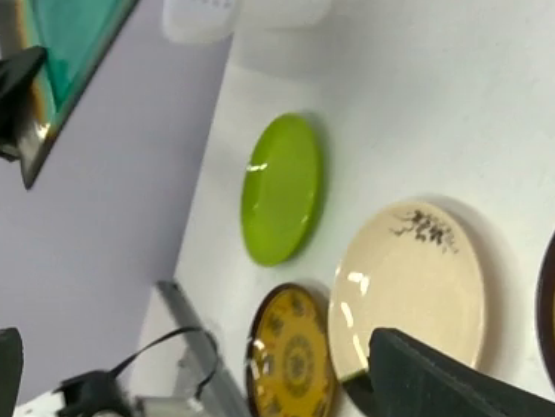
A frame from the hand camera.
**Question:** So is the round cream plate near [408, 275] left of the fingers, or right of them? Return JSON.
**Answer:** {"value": "right"}

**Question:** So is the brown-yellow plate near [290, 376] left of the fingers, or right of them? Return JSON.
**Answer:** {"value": "right"}

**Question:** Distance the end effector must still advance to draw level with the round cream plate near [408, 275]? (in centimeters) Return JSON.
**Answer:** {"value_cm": 17.2}

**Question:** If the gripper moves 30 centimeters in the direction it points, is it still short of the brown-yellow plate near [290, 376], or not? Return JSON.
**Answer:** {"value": false}

